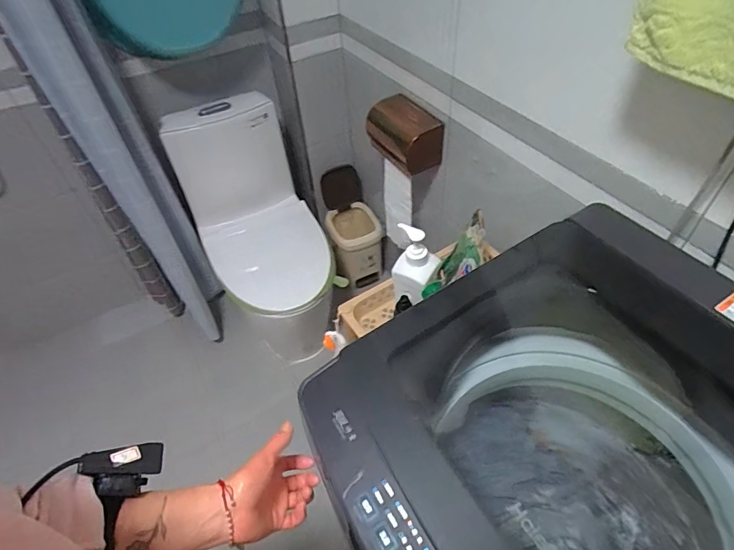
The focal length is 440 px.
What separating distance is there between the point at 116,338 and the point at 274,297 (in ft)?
2.19

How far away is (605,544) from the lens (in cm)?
70.6

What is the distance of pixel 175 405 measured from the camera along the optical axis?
184.1cm

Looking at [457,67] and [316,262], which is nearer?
[457,67]

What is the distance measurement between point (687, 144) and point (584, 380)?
548mm

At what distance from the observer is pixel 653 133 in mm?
895

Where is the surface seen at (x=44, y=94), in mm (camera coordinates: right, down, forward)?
(-812, -455, 1098)

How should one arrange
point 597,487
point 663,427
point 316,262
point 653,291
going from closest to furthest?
point 653,291 < point 663,427 < point 597,487 < point 316,262

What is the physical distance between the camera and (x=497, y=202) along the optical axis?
1.14 metres

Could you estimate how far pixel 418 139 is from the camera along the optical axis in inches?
44.14

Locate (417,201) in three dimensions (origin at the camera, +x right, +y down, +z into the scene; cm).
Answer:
(14.9, -21.8, 129.6)

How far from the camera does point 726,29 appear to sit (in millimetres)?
443

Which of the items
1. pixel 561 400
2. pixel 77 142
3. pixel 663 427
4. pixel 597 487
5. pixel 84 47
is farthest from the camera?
pixel 77 142

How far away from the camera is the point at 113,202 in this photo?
1342 mm

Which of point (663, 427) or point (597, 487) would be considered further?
point (597, 487)

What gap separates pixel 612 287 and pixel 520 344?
18.4cm

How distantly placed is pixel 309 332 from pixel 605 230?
3.686 ft

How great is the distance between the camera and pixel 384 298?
3.362 ft

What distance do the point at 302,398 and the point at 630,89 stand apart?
88.0 centimetres

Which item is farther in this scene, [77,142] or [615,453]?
[77,142]

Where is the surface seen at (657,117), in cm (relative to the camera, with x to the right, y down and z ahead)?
(58.5, -31.9, 88.1)

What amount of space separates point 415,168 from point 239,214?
735 millimetres

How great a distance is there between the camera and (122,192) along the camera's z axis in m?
1.31
